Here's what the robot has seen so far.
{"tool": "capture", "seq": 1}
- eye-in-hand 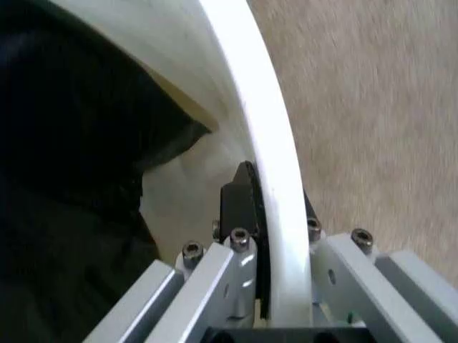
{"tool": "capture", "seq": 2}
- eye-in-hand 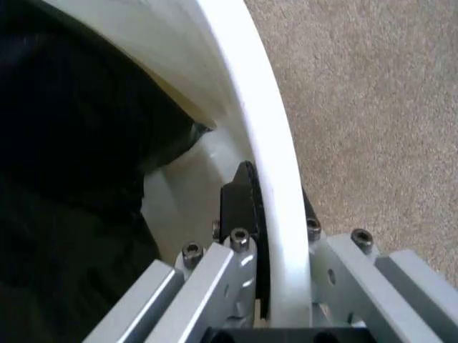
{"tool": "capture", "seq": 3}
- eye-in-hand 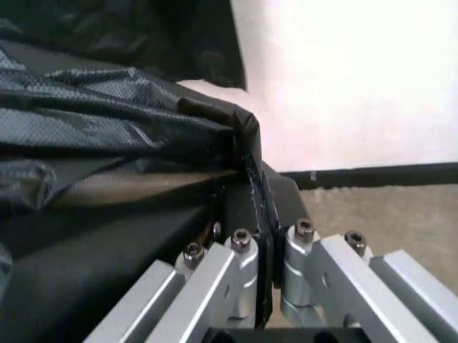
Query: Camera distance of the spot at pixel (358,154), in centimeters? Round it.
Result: 49 cm
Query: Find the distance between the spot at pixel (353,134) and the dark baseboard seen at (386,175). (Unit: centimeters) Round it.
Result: 14 cm
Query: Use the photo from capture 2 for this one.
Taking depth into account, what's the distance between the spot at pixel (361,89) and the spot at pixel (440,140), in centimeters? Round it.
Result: 11 cm
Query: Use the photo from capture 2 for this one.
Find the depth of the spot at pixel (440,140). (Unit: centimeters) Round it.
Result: 31 cm
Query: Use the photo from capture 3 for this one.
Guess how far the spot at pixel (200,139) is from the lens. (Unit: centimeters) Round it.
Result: 12 cm
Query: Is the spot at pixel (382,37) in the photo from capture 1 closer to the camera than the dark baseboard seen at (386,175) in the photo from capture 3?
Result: yep
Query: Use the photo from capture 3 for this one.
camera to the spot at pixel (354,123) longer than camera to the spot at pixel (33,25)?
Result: yep
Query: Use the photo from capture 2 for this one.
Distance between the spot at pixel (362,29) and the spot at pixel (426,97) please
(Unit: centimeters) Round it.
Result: 11 cm
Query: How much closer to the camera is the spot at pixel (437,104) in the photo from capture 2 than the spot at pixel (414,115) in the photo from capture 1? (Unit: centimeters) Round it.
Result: 5 cm
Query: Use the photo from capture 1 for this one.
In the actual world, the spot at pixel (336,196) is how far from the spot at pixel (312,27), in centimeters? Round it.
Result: 23 cm
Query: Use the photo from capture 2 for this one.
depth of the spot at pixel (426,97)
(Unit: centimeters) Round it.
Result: 31 cm
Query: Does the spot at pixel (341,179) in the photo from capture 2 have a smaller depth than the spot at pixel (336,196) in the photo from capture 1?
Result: yep
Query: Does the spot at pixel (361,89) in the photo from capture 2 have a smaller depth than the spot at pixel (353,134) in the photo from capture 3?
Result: yep
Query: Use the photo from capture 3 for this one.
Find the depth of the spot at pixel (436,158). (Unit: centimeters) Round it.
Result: 46 cm
